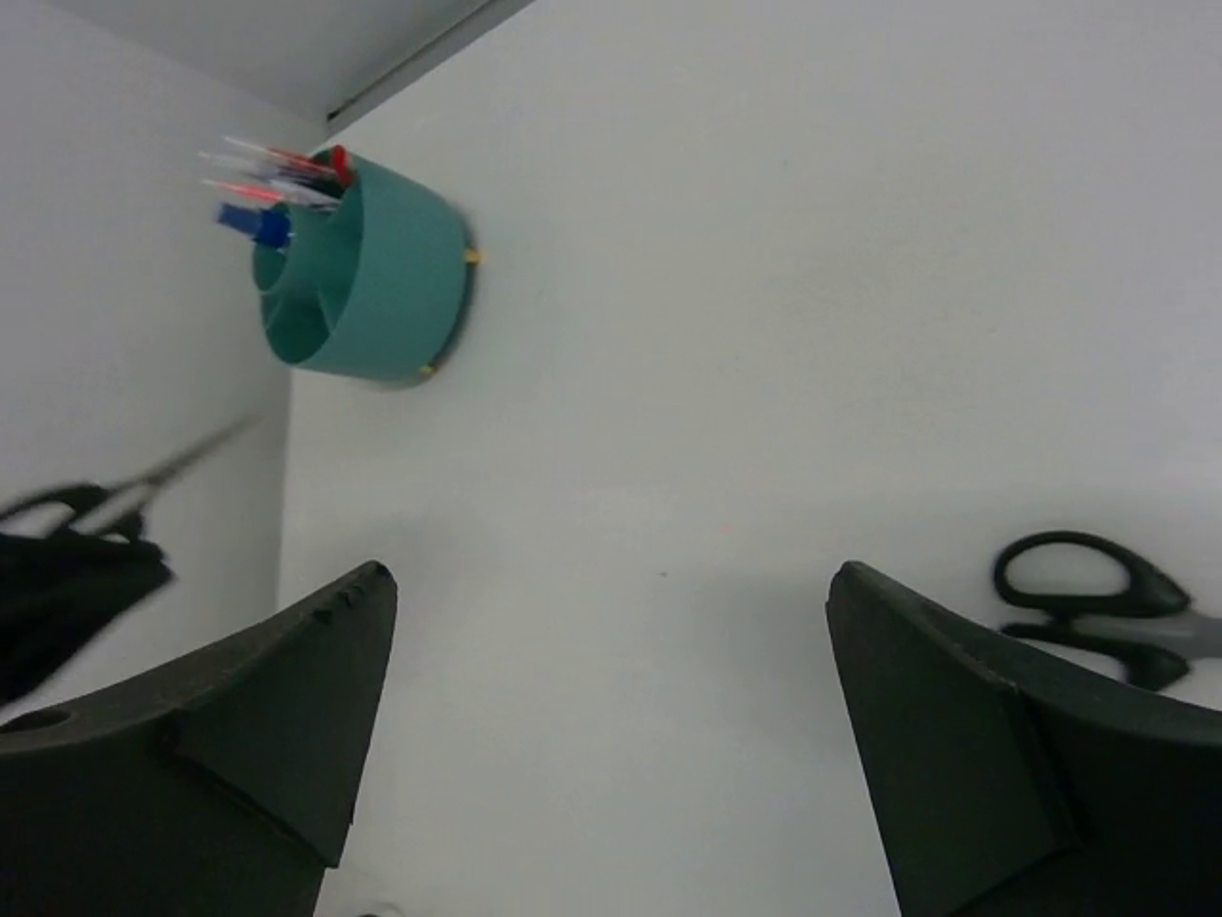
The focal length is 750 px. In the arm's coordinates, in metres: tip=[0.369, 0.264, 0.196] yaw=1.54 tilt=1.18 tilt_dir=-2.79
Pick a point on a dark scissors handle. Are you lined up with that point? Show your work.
Dark scissors handle: at (1152, 593)
Spot straight below the gripper: (962, 588)
Offset right in the image ≈ 0.063 m
Offset up in the image ≈ -0.004 m
Image right, in the arm's axes = (cos(yaw), sin(yaw)) = (cos(1.54), sin(1.54)) = (0.031, 1.000)
Image up, in the arm's axes = (-sin(yaw), cos(yaw)) = (-1.000, 0.031)
Move = offset right × image right + offset up × image up = 0.063 × (0.031, 1.000) + (-0.004) × (-1.000, 0.031) = (0.006, 0.063) m
New position = tip + move = (0.369, 0.264) + (0.006, 0.063) = (0.375, 0.327) m
Length of the move = √(0.006² + 0.063²) = 0.063 m
Lined up (within 0.02 m)? 0.063 ≥ 0.02, so no
